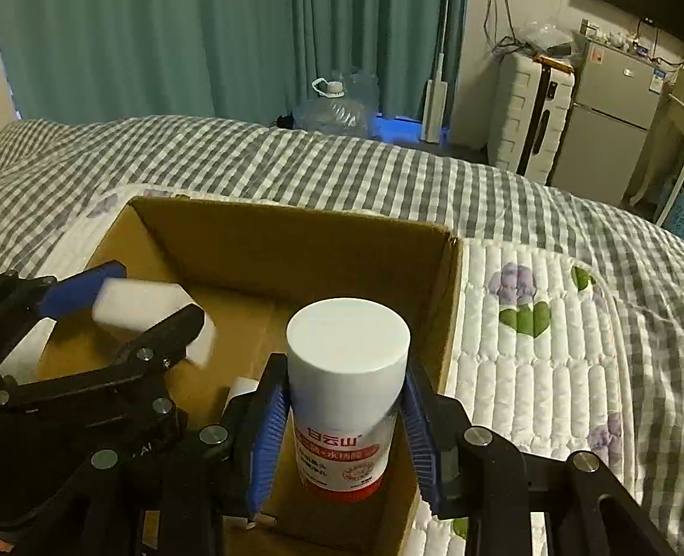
[request] If I'm looking through this camera, how far away is the spot at pixel (516, 468)? No need to be exact.
[reply] about 61 millimetres
[request] Could you tell me how far apart the spot at pixel (516, 468) and the spot at pixel (387, 332) really are? No need to be exact.
[reply] about 54 millimetres
[request] Depth to the spot at pixel (387, 332), please. No need to be exact.
[reply] about 105 millimetres
